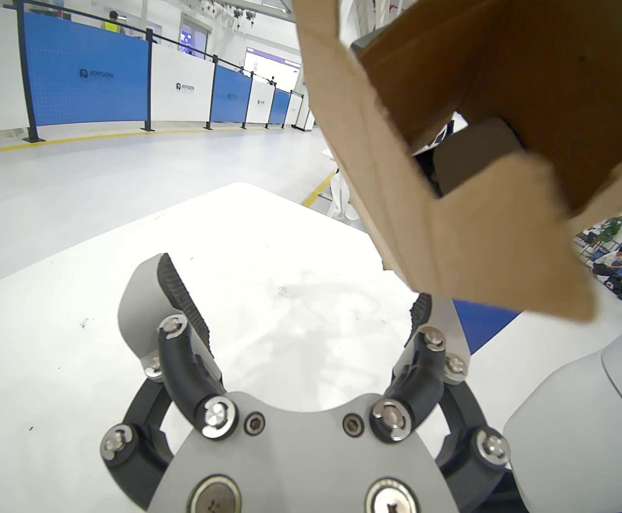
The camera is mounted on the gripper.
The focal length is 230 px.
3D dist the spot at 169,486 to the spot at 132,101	3.91m.
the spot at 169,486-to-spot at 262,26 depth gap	5.23m.
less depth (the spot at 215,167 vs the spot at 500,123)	The spot at 500,123.
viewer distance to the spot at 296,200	2.76m.
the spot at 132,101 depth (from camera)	2.68m.
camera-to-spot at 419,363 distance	0.07m.
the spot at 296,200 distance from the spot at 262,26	5.65m.
